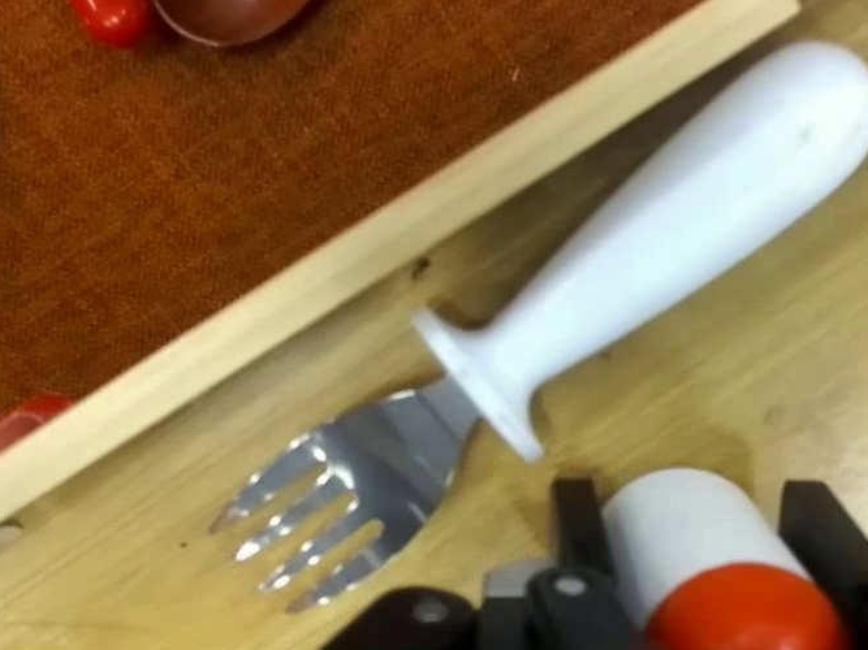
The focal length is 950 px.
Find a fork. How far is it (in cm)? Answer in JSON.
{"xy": [769, 147], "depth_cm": 15.2}
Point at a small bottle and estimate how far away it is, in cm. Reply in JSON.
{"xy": [724, 602], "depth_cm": 13.0}
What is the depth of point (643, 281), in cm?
15.8
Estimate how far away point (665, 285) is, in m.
0.159
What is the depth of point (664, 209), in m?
0.154
